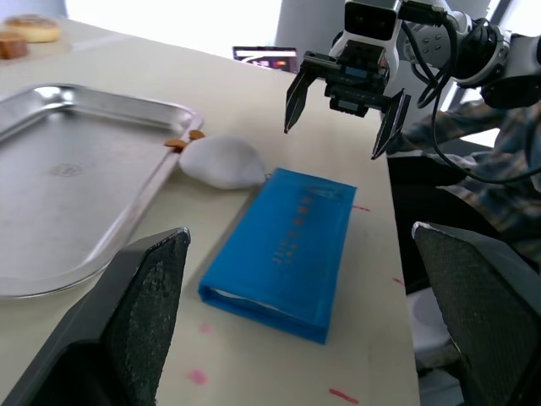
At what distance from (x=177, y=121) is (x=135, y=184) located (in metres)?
0.14

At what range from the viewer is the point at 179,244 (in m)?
0.09

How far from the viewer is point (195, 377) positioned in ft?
0.58

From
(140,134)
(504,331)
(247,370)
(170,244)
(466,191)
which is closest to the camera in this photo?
(504,331)

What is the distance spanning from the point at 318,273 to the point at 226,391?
0.09 metres

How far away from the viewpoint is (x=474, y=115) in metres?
0.92

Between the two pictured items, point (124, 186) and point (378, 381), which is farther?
point (124, 186)

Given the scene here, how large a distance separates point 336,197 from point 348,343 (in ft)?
0.44

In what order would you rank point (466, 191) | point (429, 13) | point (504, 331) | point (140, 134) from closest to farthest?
point (504, 331)
point (429, 13)
point (140, 134)
point (466, 191)

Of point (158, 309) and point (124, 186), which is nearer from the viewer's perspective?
point (158, 309)

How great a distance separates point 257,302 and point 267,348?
1.09 inches

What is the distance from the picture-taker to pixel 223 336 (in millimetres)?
202

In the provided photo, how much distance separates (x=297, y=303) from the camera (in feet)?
0.67

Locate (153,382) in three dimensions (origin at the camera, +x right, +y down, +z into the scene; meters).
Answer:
(-0.025, 0.039, 0.071)

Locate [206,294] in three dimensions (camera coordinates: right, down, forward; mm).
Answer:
(-42, 60, 218)

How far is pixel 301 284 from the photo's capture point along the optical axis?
21.7cm

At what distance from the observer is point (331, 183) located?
1.062ft

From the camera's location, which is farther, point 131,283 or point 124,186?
point 124,186

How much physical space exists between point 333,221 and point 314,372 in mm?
123

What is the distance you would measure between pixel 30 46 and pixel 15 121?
366 mm

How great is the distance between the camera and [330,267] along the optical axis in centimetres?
23.3

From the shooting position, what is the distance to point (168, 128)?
1.358 feet

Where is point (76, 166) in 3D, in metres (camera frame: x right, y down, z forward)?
(-0.190, -0.036, 0.322)
